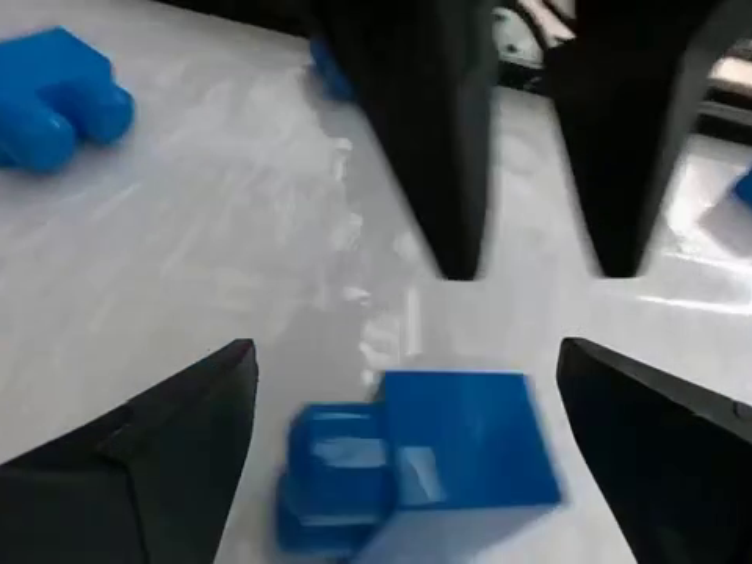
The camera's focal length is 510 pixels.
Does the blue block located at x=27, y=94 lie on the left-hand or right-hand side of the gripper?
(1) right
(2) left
2

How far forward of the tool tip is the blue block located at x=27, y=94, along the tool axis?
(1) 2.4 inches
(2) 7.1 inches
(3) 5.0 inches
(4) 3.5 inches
3

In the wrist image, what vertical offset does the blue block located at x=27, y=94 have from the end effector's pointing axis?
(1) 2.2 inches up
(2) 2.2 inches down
1

